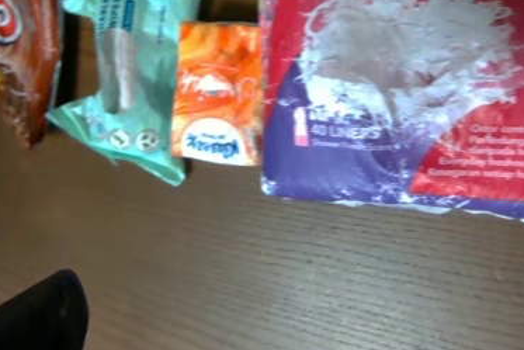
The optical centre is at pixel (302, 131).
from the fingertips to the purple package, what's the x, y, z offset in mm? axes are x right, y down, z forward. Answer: [46, -84, 78]
